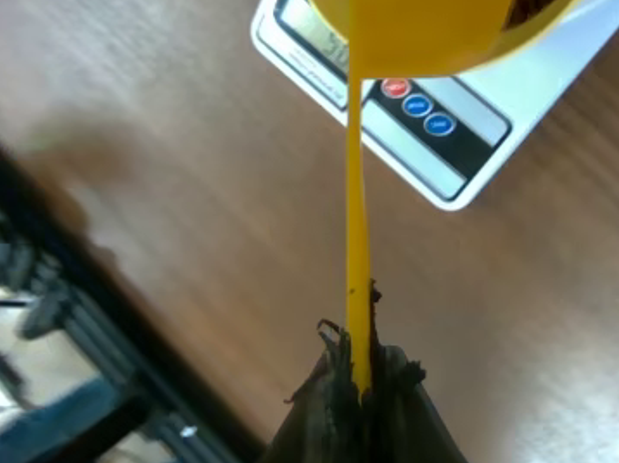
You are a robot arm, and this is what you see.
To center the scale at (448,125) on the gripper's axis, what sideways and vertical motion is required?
The alignment correction needed for the scale at (448,125) in the gripper's own frame is 3.5 cm to the right and 2.2 cm down.
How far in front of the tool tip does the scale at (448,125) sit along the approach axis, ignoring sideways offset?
Only counting the approach direction, the scale is forward of the fingertip plane by 18.2 cm.
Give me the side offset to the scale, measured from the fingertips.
With respect to the gripper tips, the lateral displacement of the scale is 3.5 cm to the right.
